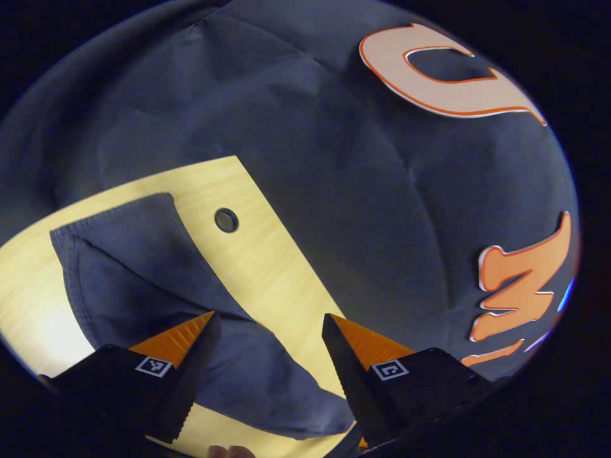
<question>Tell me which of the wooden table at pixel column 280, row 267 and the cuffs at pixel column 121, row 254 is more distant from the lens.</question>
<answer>The wooden table, by depth.</answer>
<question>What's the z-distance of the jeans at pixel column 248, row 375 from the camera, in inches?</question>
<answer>The camera is 10.4 inches from the jeans at pixel column 248, row 375.</answer>
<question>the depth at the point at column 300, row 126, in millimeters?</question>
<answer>Depth: 384 millimeters.</answer>
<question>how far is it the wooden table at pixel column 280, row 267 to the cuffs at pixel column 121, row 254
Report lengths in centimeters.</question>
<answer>Best guess: 34.6 centimeters.</answer>
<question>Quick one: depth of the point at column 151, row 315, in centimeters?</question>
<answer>The depth is 20.0 centimeters.</answer>
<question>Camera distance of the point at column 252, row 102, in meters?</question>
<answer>It's roughly 0.380 meters from the lens.</answer>
